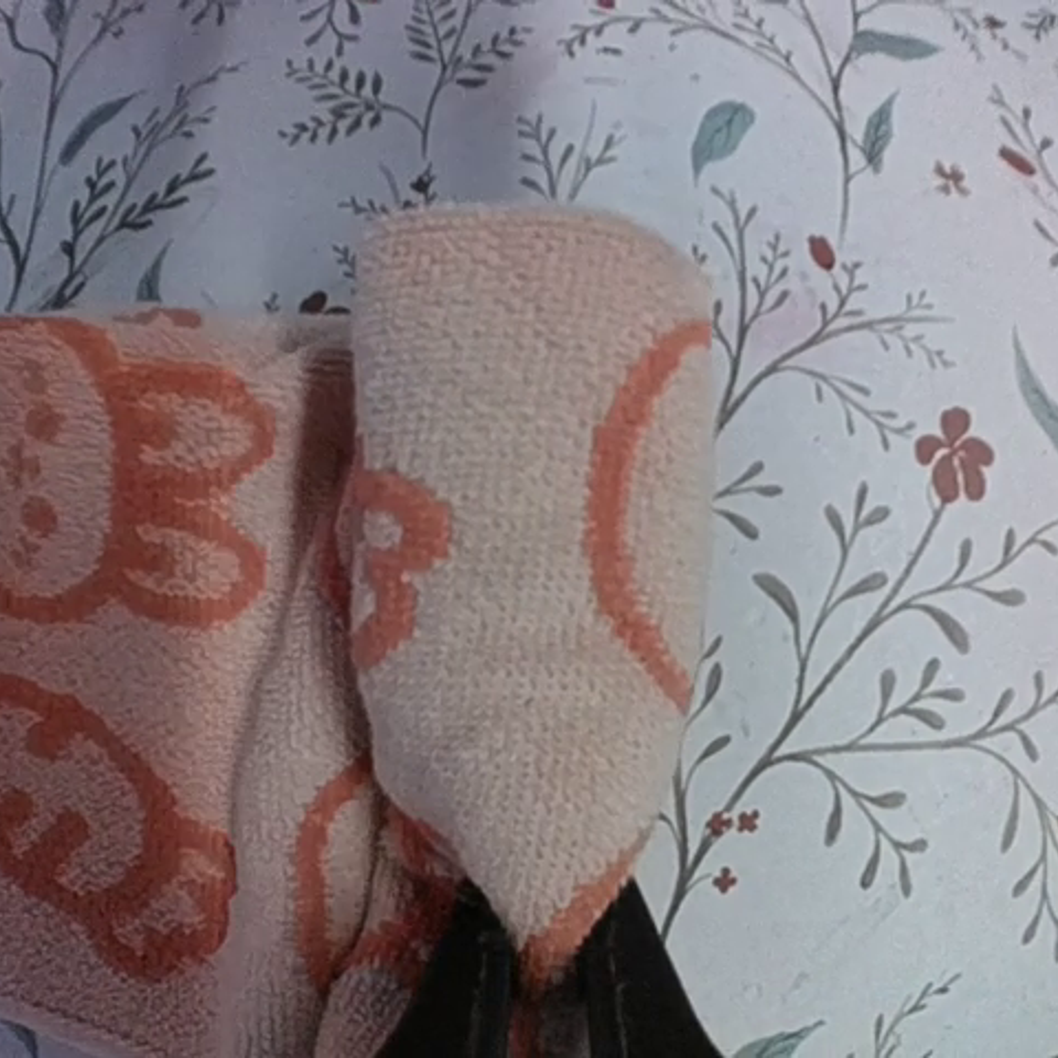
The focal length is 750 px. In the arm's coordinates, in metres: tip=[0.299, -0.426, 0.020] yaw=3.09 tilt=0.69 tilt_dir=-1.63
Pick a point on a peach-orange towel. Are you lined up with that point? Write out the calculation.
Peach-orange towel: pixel (292, 622)
Where the gripper would land if lowered straight down: (549, 898)
Error right in the picture ≈ -0.035 m
Error up in the picture ≈ 0.037 m
Picture right, in the arm's axes = (cos(yaw), sin(yaw)) = (cos(3.09), sin(3.09)) = (-0.999, 0.052)
Picture up, in the arm's axes = (-sin(yaw), cos(yaw)) = (-0.052, -0.999)
Move = error right × picture right + error up × picture up = -0.035 × (-0.999, 0.052) + 0.037 × (-0.052, -0.999) = (0.033, -0.039) m
New position = tip + move = (0.299, -0.426) + (0.033, -0.039) = (0.332, -0.465) m
Length of the move = √(0.033² + (-0.039)²) = 0.051 m
Lined up (within 0.02 m)? 0.051 ≥ 0.02, so no
